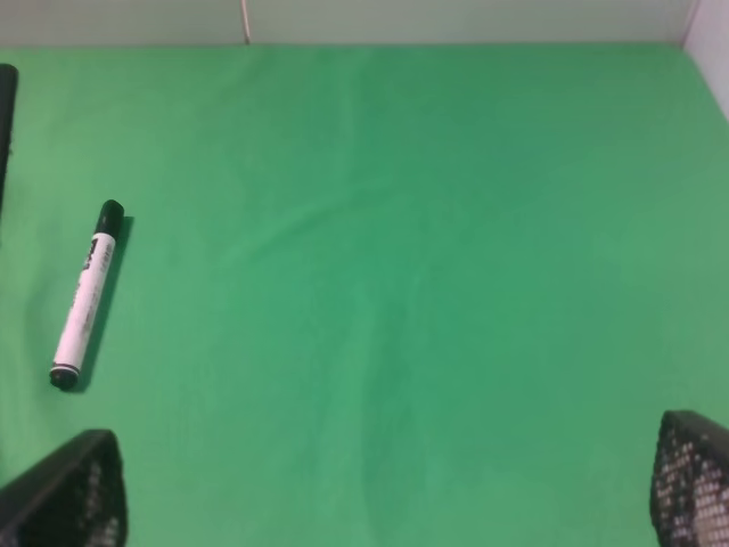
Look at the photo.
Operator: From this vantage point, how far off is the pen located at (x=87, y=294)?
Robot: around 43.7cm
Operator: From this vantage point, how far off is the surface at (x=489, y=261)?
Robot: around 47.3cm
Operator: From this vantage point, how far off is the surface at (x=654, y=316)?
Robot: around 44.0cm
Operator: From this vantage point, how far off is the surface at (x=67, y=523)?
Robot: around 9.7cm
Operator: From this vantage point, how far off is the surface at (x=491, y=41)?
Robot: around 65.7cm
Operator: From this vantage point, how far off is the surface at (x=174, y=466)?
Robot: around 37.5cm
